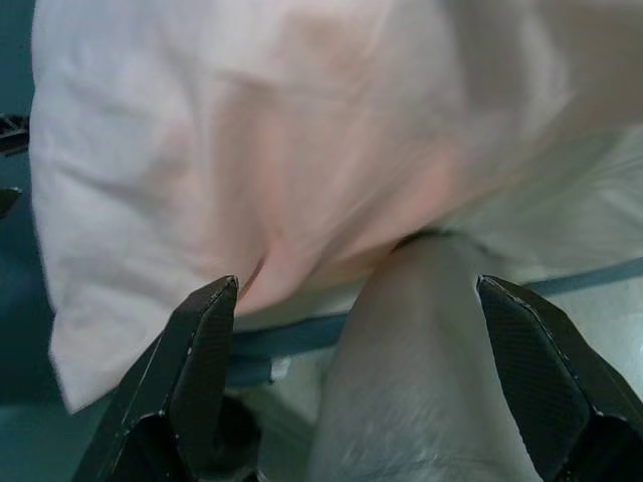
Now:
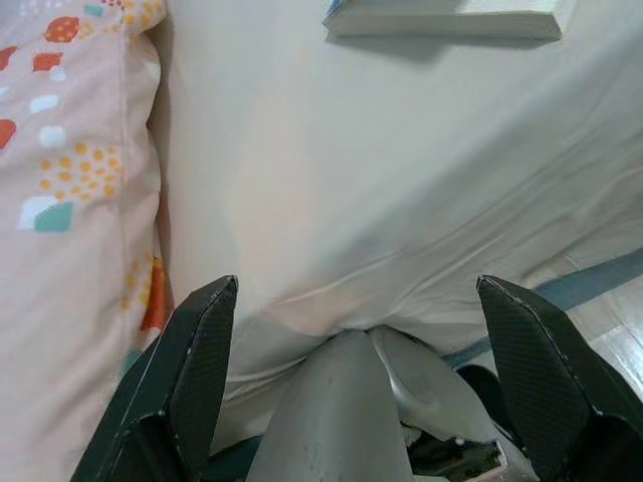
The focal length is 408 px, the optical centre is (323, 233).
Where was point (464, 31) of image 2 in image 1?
out of view
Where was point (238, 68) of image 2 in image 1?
out of view
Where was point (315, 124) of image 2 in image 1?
out of view
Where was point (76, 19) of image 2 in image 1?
out of view
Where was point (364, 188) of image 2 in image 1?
out of view
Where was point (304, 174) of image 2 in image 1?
out of view
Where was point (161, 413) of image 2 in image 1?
on the gripper
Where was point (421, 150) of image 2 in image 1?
out of view
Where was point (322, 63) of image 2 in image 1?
out of view
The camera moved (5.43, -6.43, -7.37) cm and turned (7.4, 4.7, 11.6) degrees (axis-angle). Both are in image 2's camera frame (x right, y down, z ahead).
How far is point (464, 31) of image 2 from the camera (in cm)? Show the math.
Same point in image 1: out of view, so can't triangulate
Estimated depth ≈ 23.0 cm
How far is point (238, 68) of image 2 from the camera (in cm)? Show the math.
Same point in image 1: out of view, so can't triangulate
Estimated depth ≈ 33.9 cm
